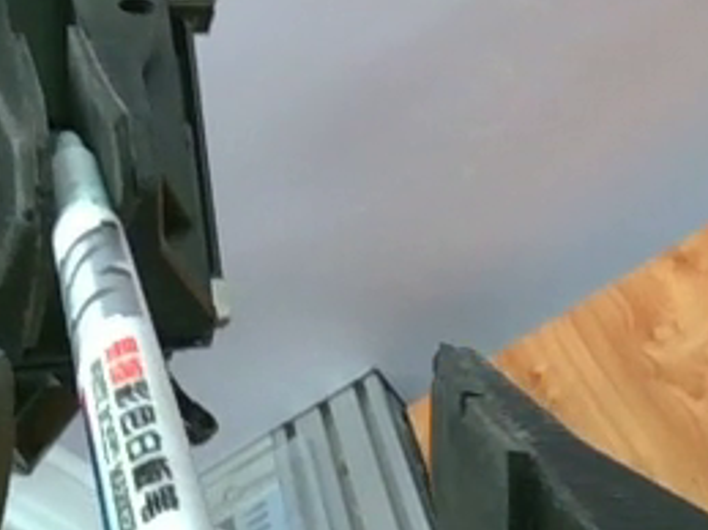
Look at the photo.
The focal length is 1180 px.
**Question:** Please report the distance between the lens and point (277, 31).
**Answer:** 703 mm

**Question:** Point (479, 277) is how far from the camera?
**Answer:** 819 mm

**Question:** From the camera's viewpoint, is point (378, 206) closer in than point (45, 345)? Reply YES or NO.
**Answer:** NO

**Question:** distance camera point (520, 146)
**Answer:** 773 mm

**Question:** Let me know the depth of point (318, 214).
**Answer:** 773 mm

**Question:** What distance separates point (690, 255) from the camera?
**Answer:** 762 mm

